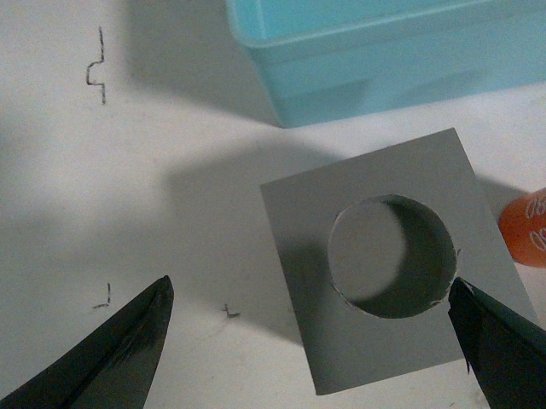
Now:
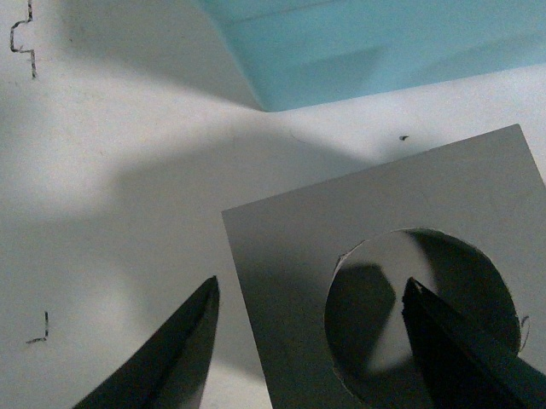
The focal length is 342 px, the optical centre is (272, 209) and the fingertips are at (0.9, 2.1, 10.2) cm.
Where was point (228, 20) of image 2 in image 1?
[264, 63]
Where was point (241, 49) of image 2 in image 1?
[271, 83]
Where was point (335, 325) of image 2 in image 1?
[336, 263]
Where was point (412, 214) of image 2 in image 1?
[383, 185]
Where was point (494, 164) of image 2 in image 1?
[437, 153]
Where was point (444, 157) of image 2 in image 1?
[404, 149]
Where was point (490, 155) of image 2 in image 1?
[434, 148]
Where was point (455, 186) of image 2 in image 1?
[412, 167]
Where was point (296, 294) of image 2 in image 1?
[309, 241]
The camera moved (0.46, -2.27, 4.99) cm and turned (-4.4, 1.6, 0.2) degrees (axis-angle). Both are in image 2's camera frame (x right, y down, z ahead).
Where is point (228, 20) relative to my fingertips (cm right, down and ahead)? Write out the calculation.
In image 1: (264, 63)
Lens distortion: small
With the camera's turn undone = (264, 63) rotated by (4.4, -1.6, -0.2) degrees = (253, 31)
Disparity in x = 253 - 228 = 25 px
Pixels from centre = 253 - 272 = -19 px
Depth = (focal length × move right - pixels from centre × move ahead) / disparity = (342 × 0.46 - (-19) × 4.99) / 25 = (157.32 - (-94.81)) / 25 = 252.13 / 25 = 10.1 cm
Right of the camera = (x - centre x) × depth / focal length = (228 - 272) × 10.1 / 342 = -1.3 cm
Down from the camera = (y - centre y) × depth / focal length = (20 - 209) × 10.1 / 342 = -5.6 cm
From the fingertips = (right, down, depth) - fingertips = (-1.3, -5.6, 10.1) - (0.9, 2.1, 10.2) = (-2.2, -7.7, -0.1) cm
Between the fingers? no
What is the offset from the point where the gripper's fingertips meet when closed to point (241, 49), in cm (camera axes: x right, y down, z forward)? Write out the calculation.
In image 1: (271, 83)
Lens distortion: small
With the camera's turn undone = (271, 83) rotated by (4.4, -1.6, -0.2) degrees = (261, 52)
Disparity in x = 261 - 241 = 20 px
Pixels from centre = 261 - 272 = -11 px
Depth = (focal length × move right - pixels from centre × move ahead) / disparity = (342 × 0.46 - (-11) × 4.99) / 20 = (157.32 - (-54.89)) / 20 = 212.21 / 20 = 10.6 cm
Right of the camera = (x - centre x) × depth / focal length = (241 - 272) × 10.6 / 342 = -1.0 cm
Down from the camera = (y - centre y) × depth / focal length = (49 - 209) × 10.6 / 342 = -5.0 cm
From the fingertips = (right, down, depth) - fingertips = (-1.0, -5.0, 10.6) - (0.9, 2.1, 10.2) = (-1.9, -7.1, 0.4) cm
Between the fingers? no
